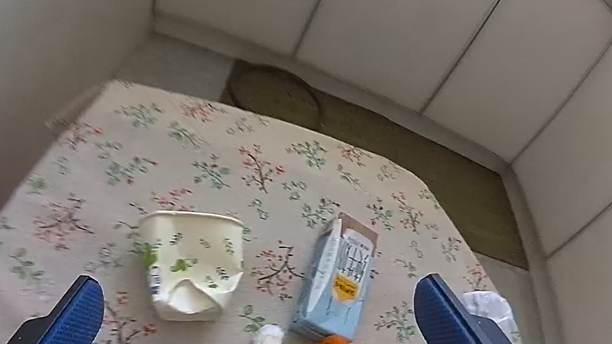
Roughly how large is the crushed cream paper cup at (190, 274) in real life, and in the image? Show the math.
Physical size ≈ 8.4 cm
Opposite edges: (190, 212), (190, 320)
Size in pixels = 320 - 212 = 108 px
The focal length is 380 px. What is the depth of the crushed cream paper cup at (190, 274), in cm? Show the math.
Distance = focal length * physical size / size in pixels = 380 * 8.4 / 108 = 29.6 cm
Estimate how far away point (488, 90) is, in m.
0.92
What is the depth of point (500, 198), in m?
1.01
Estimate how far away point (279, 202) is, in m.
0.38
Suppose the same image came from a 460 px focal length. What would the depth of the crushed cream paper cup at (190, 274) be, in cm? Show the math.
Distance = focal length * physical size / size in pixels = 460 * 8.4 / 108 = 35.8 cm
